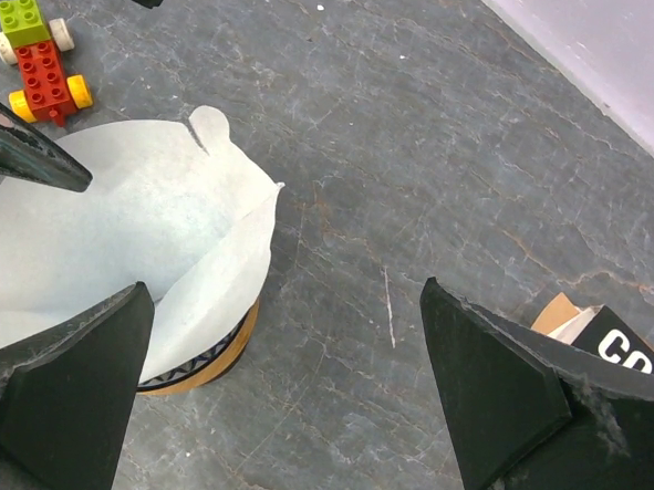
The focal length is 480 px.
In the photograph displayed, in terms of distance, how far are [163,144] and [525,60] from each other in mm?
451

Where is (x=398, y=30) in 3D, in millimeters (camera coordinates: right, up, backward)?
(73, 220, -493)

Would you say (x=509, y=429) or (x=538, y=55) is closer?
(x=509, y=429)

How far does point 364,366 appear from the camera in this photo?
0.391 m

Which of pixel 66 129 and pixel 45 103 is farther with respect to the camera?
pixel 66 129

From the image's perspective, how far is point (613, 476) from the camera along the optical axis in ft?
0.217

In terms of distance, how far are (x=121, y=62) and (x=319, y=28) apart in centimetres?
19.6

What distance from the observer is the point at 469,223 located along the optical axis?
1.454 feet

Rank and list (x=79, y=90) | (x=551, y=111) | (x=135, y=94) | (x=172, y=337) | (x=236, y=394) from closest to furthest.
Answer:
(x=172, y=337)
(x=236, y=394)
(x=79, y=90)
(x=135, y=94)
(x=551, y=111)

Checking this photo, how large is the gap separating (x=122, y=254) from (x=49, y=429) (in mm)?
107

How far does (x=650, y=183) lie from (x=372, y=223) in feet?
0.937

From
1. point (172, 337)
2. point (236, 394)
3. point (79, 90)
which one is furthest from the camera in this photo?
point (79, 90)

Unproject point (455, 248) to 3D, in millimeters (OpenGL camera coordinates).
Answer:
(113, -3, -434)

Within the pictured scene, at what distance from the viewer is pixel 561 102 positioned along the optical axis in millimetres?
500

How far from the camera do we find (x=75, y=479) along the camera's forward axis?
0.093 meters

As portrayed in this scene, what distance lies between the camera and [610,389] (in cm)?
7.1

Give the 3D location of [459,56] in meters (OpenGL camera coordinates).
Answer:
(0.134, 0.192, -0.496)

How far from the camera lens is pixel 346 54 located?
1.556 ft

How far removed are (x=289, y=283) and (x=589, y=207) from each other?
0.970ft

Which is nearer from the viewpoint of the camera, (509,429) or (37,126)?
(509,429)

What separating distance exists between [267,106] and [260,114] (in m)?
0.011

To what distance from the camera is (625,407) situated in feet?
0.206

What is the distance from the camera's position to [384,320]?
0.404 metres
